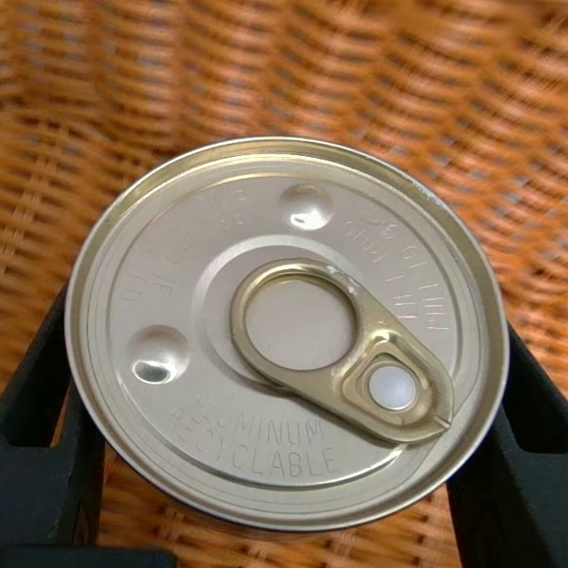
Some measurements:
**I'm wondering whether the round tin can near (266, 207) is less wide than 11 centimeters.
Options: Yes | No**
Yes

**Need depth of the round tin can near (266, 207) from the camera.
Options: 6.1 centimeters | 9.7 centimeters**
9.7 centimeters

